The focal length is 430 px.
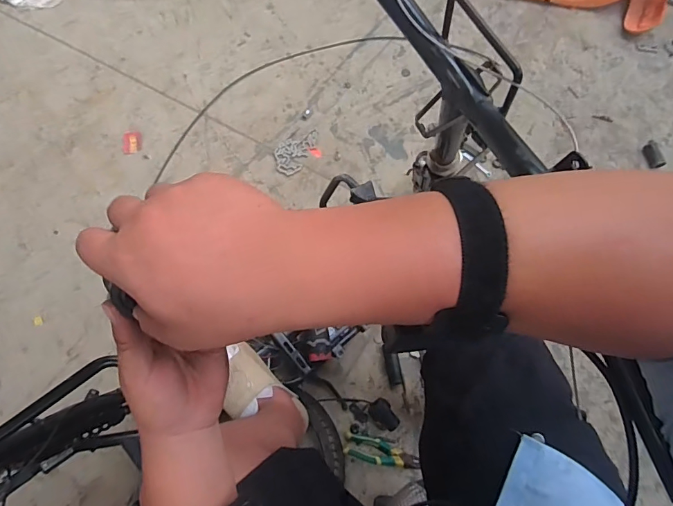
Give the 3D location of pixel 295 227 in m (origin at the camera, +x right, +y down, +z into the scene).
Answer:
(-0.020, -0.013, 0.210)

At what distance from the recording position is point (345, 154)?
1253 mm

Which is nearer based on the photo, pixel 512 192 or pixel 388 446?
pixel 512 192

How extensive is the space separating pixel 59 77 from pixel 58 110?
0.385ft

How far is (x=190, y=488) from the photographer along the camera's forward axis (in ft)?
1.114

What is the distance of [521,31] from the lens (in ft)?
4.626

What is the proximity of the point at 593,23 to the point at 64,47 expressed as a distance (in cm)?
175.7

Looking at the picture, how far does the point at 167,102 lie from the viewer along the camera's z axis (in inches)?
50.26

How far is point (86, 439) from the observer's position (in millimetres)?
766

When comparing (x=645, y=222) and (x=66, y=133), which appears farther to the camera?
(x=66, y=133)

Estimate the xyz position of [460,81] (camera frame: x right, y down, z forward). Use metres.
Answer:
(0.104, -0.143, 0.357)

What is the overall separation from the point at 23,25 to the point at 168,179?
30.14 inches

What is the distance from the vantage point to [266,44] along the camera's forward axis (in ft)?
4.542

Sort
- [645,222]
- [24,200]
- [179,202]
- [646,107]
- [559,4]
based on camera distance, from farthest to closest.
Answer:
[559,4] > [646,107] > [24,200] > [179,202] > [645,222]

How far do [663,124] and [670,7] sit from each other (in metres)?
0.492

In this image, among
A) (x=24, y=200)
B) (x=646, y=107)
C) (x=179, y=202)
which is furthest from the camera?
(x=646, y=107)

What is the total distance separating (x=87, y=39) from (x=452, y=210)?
1.568 metres

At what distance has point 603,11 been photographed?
58.57 inches

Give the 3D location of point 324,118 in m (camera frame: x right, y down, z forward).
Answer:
(-0.037, -0.409, 1.290)

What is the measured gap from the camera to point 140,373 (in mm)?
301

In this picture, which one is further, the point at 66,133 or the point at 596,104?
the point at 596,104

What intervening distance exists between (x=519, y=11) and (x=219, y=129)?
3.511ft

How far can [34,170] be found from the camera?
119.0 cm
